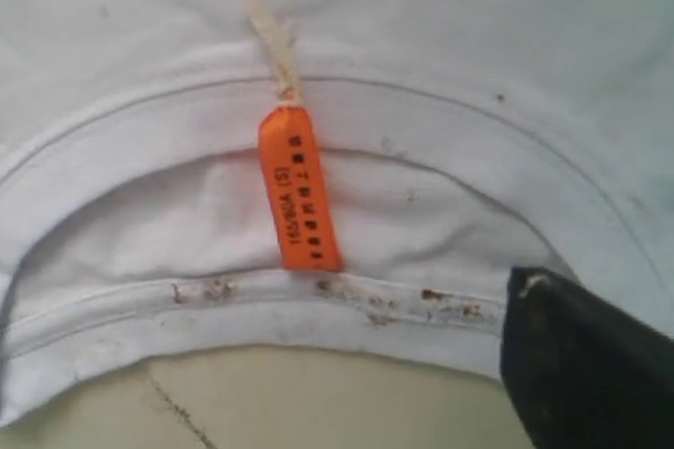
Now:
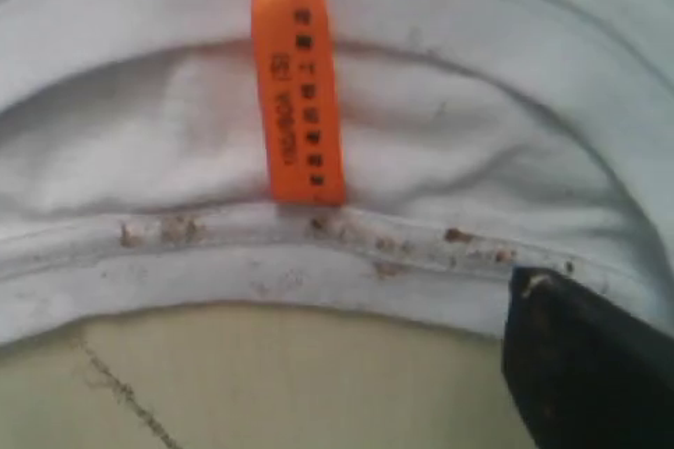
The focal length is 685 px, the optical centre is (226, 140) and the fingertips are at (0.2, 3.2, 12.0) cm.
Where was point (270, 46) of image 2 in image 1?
[273, 163]
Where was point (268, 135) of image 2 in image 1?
[277, 224]
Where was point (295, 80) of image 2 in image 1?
[294, 184]
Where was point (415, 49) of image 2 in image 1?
[387, 153]
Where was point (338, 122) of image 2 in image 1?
[330, 211]
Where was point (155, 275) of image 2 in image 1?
[201, 324]
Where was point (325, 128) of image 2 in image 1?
[320, 218]
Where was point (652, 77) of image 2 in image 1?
[572, 171]
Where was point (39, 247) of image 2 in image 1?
[113, 303]
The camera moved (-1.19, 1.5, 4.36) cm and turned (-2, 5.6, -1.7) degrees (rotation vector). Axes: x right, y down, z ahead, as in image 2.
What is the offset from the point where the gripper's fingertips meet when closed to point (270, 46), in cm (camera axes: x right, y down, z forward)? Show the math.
Match in image 1: (273, 163)
Lens distortion: small
Without the rotation = (273, 163) rotated by (2, -5.6, 1.7) degrees = (206, 139)
Parallax in y = 139 - 46 = 93 px
Pixels from centre = 139 - 140 = -1 px
Depth = (focal length × move down - pixels from centre × move ahead) / parallax = (685 × 1.5 - (-1) × 4.36) / 93 = (1027.5 - (-4.36)) / 93 = 1031.86 / 93 = 11.1 cm
Right of the camera = (x - centre x) × depth / focal length = (270 - 226) × 11.1 / 685 = 0.7 cm
Down from the camera = (y - centre y) × depth / focal length = (46 - 140) × 11.1 / 685 = -1.5 cm
Offset = (right, down, depth) - fingertips = (0.7, -1.5, 11.1) - (0.2, 3.2, 12.0) = (0.5, -4.7, -0.9) cm
Between the fingers? no
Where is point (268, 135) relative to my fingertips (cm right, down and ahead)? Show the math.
Match in image 1: (277, 224)
Lens distortion: small
Without the rotation = (277, 224) rotated by (2, -5.6, 1.7) degrees = (208, 200)
Parallax in y = 200 - 135 = 65 px
Pixels from centre = 200 - 140 = 60 px
Depth = (focal length × move down - pixels from centre × move ahead) / parallax = (685 × 1.5 - 60 × 4.36) / 65 = (1027.5 - 261.6) / 65 = 765.9 / 65 = 11.8 cm
Right of the camera = (x - centre x) × depth / focal length = (268 - 226) × 11.8 / 685 = 0.7 cm
Down from the camera = (y - centre y) × depth / focal length = (135 - 140) × 11.8 / 685 = -0.1 cm
Offset = (right, down, depth) - fingertips = (0.7, -0.1, 11.8) - (0.2, 3.2, 12.0) = (0.5, -3.3, -0.2) cm
Between the fingers? no
